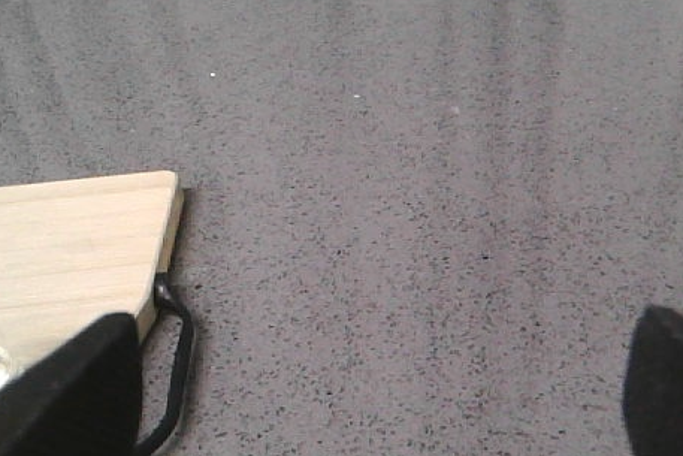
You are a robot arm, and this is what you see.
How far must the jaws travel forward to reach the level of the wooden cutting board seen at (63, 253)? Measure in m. 0.240 m forward.
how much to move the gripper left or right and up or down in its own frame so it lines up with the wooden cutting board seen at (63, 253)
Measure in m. 0.167 m left; 0.105 m down.
